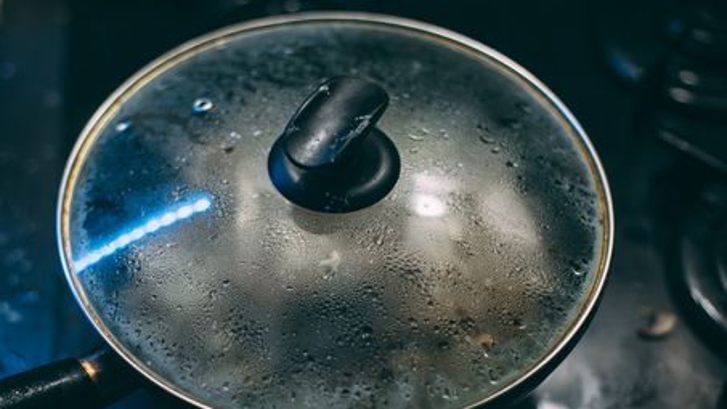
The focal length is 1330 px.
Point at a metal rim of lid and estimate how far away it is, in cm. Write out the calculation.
Location: (292, 21)
Opposite edges: (66, 175), (610, 218)
Span in the image = sqrt((610 - 66)**2 + (218 - 175)**2) = 546 px
Physical span ~ 27.7 cm
Distance = focal length * physical span / span in the image = 1330 * 27.7 / 546 = 67.5 cm
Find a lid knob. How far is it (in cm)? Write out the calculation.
Location: (336, 149)
Opposite edges: (307, 207), (368, 80)
Span in the image = sqrt((368 - 307)**2 + (207 - 80)**2) = 141 px
Physical span ~ 6.3 cm
Distance = focal length * physical span / span in the image = 1330 * 6.3 / 141 = 59.4 cm
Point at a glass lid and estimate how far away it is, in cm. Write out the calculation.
Location: (324, 268)
Opposite edges: (60, 220), (609, 230)
Span in the image = sqrt((609 - 60)**2 + (230 - 220)**2) = 549 px
Physical span ~ 25.2 cm
Distance = focal length * physical span / span in the image = 1330 * 25.2 / 549 = 61.0 cm
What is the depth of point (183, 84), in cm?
67.9
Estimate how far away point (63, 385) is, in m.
0.606
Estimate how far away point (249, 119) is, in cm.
64.9
